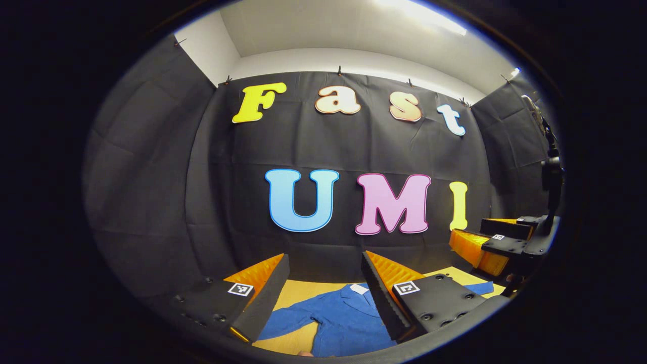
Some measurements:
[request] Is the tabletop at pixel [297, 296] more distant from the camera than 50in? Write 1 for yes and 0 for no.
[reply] 0
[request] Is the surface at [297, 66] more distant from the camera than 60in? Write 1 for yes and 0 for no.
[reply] 0
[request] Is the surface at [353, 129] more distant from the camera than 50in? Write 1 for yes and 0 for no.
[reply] 0
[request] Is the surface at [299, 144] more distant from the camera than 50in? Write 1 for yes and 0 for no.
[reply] 0
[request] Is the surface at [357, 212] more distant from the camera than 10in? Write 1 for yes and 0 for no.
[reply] 1
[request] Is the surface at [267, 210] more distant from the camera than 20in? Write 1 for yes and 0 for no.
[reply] 1
